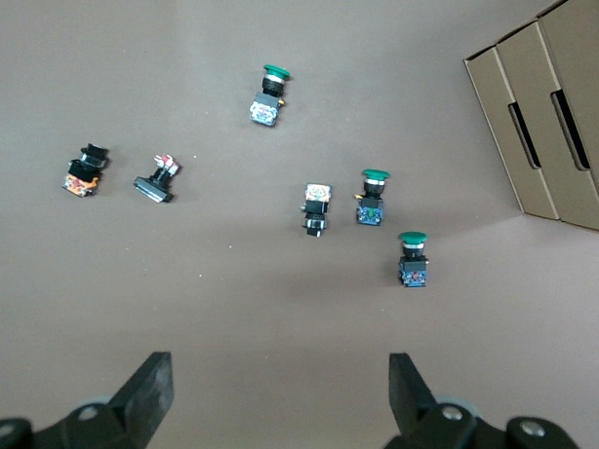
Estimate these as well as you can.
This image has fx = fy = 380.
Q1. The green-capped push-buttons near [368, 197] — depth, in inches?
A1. ~21.6 in

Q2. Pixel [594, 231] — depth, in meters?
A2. ~0.415 m

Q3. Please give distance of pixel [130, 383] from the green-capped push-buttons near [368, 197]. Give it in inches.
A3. ~18.1 in

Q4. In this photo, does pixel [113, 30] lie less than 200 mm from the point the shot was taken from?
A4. nope

